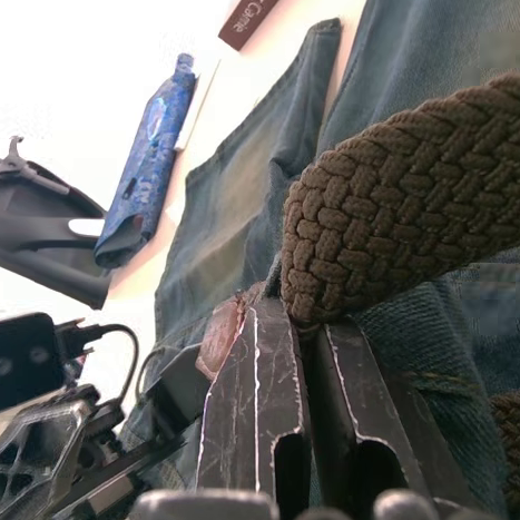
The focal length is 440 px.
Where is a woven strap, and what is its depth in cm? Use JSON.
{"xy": [509, 163], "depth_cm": 6.9}
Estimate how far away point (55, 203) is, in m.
1.006
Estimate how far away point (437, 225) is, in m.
0.074
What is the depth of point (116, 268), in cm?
82.2
